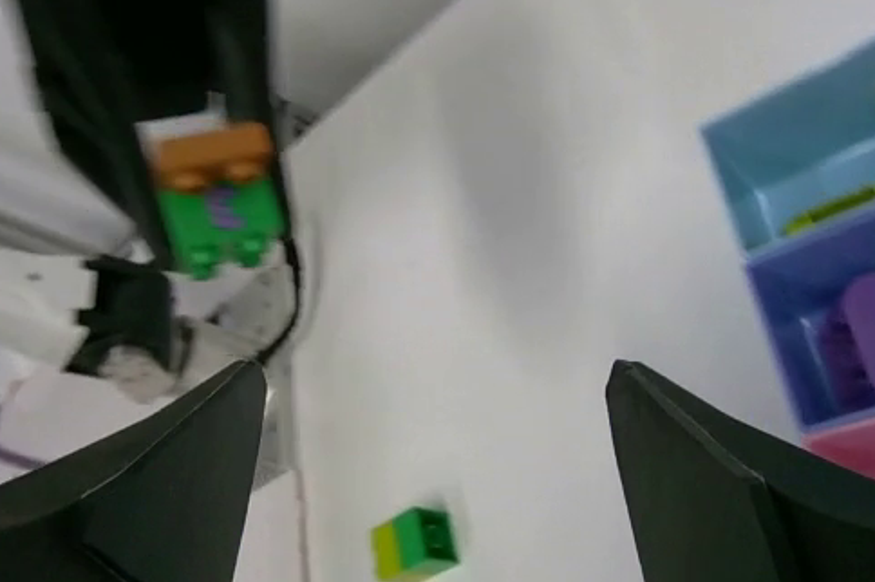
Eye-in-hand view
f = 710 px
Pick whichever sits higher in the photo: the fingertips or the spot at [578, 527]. The fingertips are higher in the photo.
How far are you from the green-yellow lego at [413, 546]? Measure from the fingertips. The distance separating the green-yellow lego at [413, 546] from the fingertips is 29.0 cm.
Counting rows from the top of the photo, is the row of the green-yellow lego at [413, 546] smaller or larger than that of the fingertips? The row number is larger for the green-yellow lego at [413, 546].
